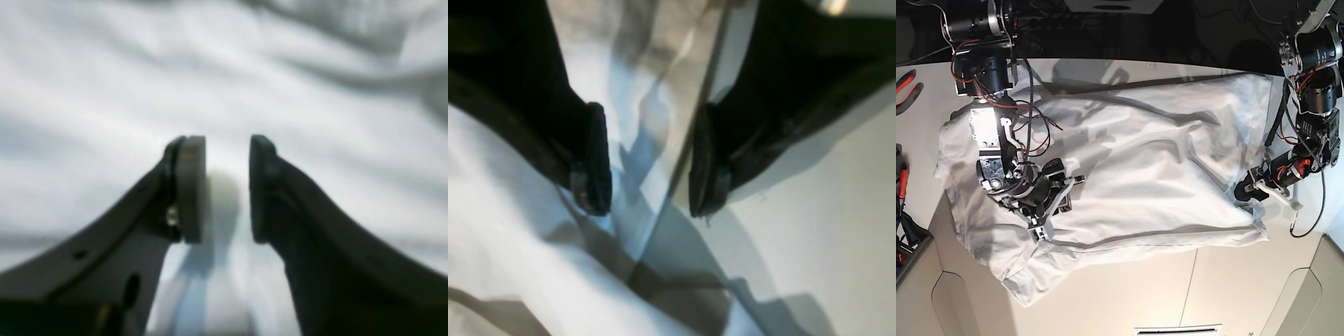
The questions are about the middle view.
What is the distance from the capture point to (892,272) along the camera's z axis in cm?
9.0

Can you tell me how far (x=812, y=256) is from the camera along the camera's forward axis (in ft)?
0.327

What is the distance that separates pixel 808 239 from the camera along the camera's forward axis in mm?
100

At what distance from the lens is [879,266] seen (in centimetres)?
9.2
